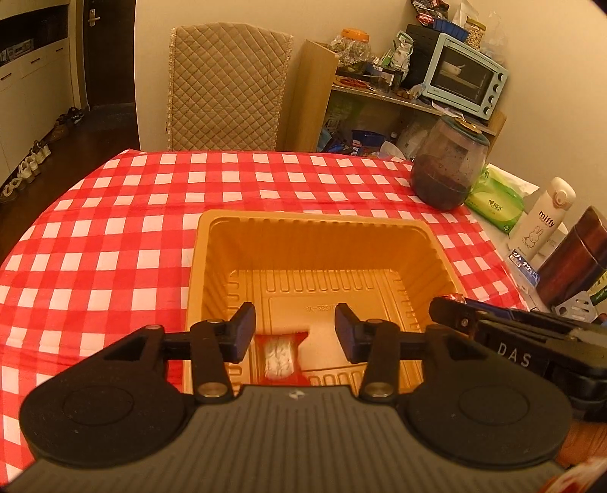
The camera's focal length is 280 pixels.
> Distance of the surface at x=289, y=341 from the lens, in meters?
around 0.266 meters
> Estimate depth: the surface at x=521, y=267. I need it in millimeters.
around 379 millimeters
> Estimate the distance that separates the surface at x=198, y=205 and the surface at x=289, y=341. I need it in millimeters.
around 223 millimeters
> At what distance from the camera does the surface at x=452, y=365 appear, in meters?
around 0.064 meters
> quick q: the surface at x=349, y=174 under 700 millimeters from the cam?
yes
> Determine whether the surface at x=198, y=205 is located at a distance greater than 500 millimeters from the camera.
no
